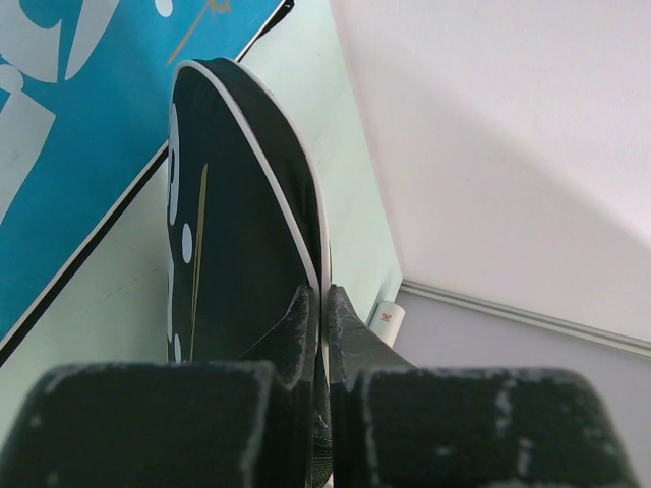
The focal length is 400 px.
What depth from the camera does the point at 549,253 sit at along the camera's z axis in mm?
763

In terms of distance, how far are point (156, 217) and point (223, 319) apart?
179mm

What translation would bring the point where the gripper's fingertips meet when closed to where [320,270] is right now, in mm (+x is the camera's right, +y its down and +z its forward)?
(-1, -9, -10)

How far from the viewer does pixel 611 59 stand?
43.7cm

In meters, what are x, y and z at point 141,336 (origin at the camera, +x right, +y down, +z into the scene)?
(-0.166, 0.079, 0.351)

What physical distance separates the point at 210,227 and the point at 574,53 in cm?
46.8

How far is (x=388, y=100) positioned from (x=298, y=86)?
0.593ft

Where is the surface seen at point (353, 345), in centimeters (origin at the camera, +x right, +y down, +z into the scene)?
(0.5, 2.2, 8.9)

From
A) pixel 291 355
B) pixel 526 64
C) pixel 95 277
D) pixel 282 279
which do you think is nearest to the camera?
pixel 291 355

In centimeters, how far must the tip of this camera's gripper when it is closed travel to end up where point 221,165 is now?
7.7

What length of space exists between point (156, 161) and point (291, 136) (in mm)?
181

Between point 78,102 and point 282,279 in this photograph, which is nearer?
point 282,279

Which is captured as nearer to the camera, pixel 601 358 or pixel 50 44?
pixel 50 44

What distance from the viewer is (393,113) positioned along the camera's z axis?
2.032 feet

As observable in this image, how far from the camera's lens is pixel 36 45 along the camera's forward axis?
21.2 centimetres

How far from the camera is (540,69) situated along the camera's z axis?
47.5 cm

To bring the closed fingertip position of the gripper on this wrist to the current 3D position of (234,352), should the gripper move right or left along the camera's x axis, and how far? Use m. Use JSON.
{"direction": "left", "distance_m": 0.043}

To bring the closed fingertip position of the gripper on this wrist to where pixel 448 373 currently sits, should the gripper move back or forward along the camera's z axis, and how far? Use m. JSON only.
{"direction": "back", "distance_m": 0.115}

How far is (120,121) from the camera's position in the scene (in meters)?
0.264

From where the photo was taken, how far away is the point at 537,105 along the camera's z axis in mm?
515

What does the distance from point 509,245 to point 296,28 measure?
1.901 feet

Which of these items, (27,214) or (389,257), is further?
(389,257)

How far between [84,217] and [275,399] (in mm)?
267

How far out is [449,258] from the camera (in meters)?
0.922

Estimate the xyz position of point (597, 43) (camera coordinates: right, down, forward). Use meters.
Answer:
(0.293, -0.222, 0.429)

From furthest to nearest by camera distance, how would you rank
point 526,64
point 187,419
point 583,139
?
point 583,139
point 526,64
point 187,419

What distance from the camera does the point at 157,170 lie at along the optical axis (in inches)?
12.66
